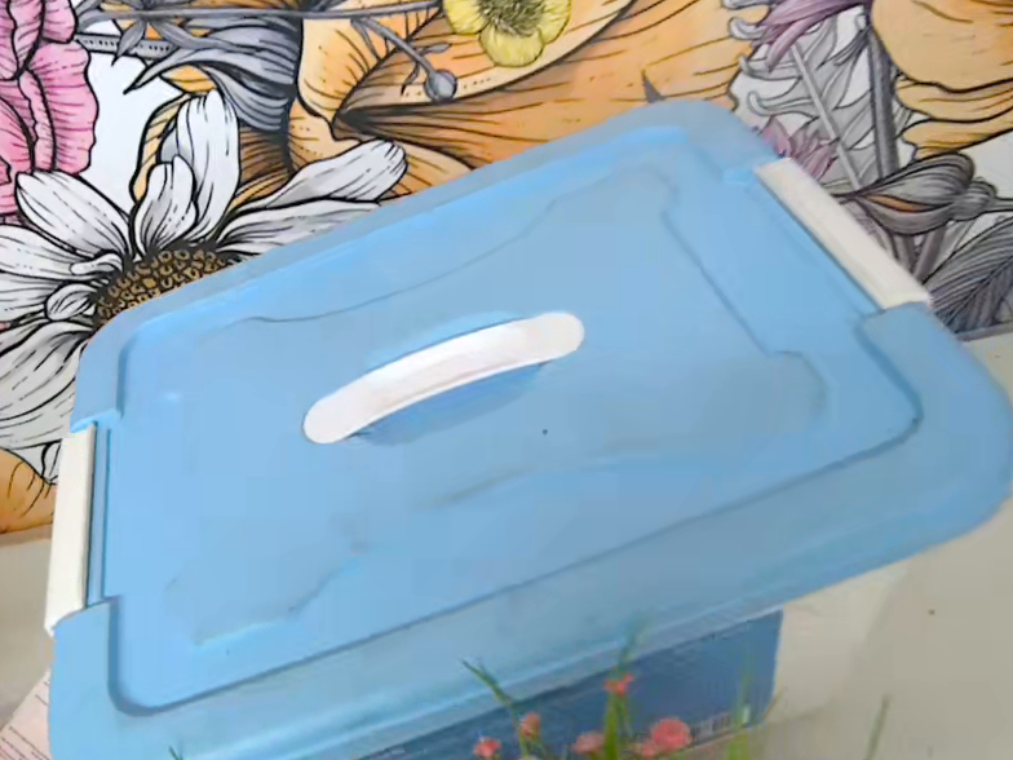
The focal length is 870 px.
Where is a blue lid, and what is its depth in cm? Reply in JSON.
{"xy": [699, 432], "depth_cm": 28.5}
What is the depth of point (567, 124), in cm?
44.7
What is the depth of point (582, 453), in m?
0.294
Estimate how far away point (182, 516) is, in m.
0.329
